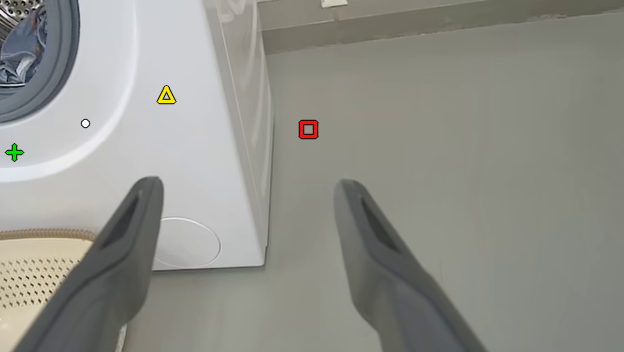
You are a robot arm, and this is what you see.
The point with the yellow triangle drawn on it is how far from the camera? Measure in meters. 0.404 m
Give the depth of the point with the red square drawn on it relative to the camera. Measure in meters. 0.852 m
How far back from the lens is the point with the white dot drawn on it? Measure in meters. 0.441 m
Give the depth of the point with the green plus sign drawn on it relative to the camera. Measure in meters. 0.464 m
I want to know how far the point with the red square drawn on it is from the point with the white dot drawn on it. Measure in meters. 0.479 m
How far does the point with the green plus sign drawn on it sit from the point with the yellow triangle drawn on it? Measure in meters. 0.227 m
